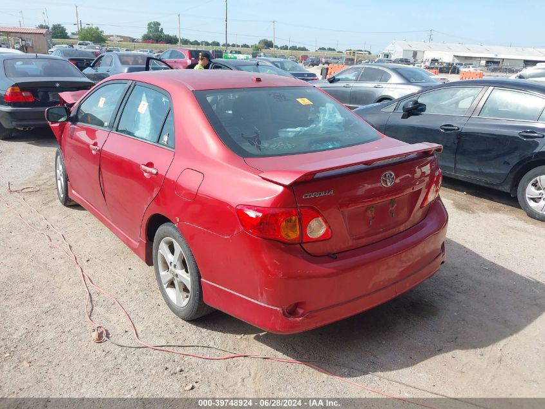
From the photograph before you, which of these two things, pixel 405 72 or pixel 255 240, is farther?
pixel 405 72

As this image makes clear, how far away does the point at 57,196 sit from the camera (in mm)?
5822

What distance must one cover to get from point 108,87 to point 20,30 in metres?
38.2

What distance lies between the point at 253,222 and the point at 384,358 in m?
1.26

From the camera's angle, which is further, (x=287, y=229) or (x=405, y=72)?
(x=405, y=72)

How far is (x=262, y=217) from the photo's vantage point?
8.00 feet

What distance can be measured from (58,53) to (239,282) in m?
22.1

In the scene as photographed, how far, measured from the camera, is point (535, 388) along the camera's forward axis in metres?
2.65

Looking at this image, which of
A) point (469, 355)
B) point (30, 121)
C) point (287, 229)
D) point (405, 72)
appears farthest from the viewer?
point (405, 72)

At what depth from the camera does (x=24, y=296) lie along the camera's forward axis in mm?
3551

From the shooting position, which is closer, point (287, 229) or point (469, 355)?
point (287, 229)

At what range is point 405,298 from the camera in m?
3.61

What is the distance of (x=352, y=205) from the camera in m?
2.63

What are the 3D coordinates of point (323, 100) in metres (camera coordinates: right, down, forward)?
(0.41, -0.85, 3.78)

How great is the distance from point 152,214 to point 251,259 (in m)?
1.08

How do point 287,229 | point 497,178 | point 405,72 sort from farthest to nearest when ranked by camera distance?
point 405,72 > point 497,178 > point 287,229

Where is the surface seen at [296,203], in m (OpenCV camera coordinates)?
(0.13, 0.00, 2.44)

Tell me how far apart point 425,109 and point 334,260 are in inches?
185

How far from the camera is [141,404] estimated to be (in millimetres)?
2498

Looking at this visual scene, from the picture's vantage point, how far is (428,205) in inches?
127

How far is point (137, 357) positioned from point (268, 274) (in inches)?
42.7

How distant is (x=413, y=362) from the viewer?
2856mm

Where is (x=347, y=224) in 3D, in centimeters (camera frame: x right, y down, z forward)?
(43, 11, 264)
